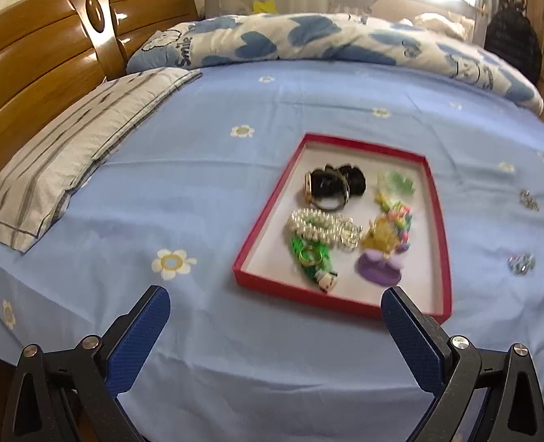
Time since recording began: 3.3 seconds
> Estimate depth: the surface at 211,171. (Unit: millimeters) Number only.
385
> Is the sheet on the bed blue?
Yes, the sheet is blue.
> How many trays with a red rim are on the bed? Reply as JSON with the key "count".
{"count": 1}
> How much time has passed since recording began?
3.3 seconds have passed since recording began.
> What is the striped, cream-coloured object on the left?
A pillow
